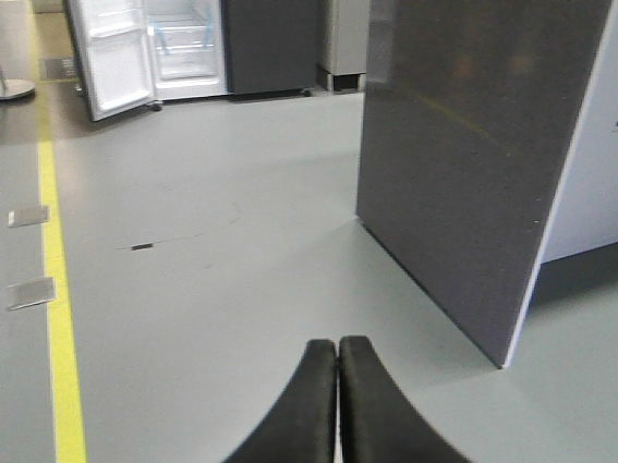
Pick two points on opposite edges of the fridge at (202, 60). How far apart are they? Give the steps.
Actual span ≈ 117.6 cm
Edge pixels: (75, 60), (315, 60)
Apparent span = 315 - 75 = 240 px
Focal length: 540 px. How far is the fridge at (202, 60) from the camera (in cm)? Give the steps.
Depth = focal length × actual span / apparent span = 540 × 117.6 / 240 = 264.6 cm
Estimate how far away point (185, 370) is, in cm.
127.7
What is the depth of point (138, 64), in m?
2.48
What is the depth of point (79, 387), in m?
1.22
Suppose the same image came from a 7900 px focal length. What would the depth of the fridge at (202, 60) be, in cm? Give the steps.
Depth = focal length × actual span / apparent span = 7900 × 117.6 / 240 = 3871.0 cm
